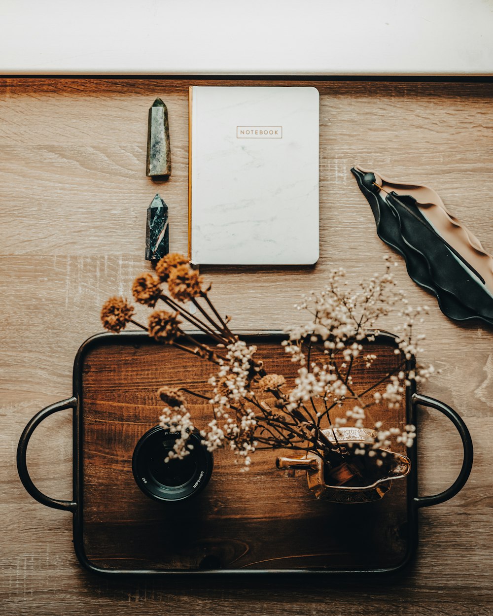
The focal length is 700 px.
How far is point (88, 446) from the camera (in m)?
0.787
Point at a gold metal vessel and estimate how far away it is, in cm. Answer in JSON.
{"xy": [345, 490], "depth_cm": 67.0}
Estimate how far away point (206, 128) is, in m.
0.809
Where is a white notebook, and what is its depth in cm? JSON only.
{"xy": [254, 175], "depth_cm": 80.8}
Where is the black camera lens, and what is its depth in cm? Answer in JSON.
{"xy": [172, 470], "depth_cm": 75.1}
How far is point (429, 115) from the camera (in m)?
0.822
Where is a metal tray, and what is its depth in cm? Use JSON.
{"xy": [229, 498], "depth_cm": 78.9}
